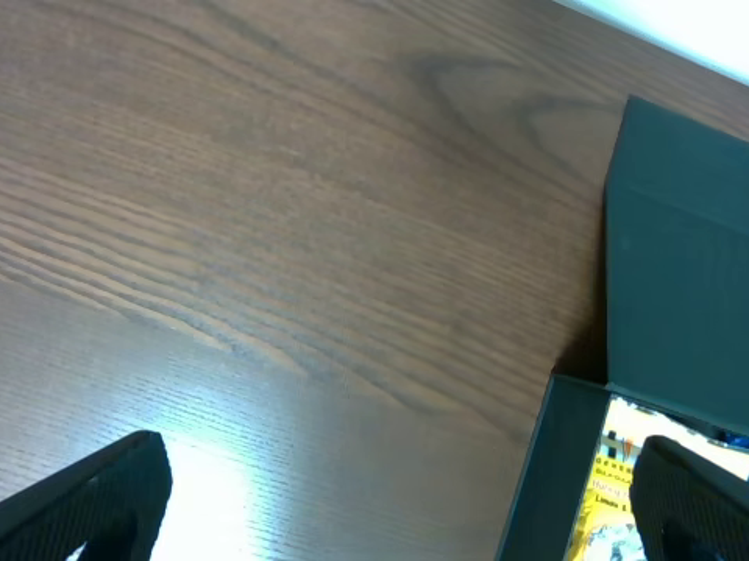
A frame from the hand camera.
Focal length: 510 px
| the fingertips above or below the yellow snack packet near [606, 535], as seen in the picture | Above. |
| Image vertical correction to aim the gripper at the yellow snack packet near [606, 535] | Down. |
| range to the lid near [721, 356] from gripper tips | 35.6 centimetres. |
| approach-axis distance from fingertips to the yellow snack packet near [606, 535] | 18.3 centimetres. |
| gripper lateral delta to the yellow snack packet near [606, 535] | Right 15.6 centimetres. |
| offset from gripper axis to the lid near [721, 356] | Right 23.4 centimetres and down 13.6 centimetres. |
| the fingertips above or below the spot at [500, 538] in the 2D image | Above. |
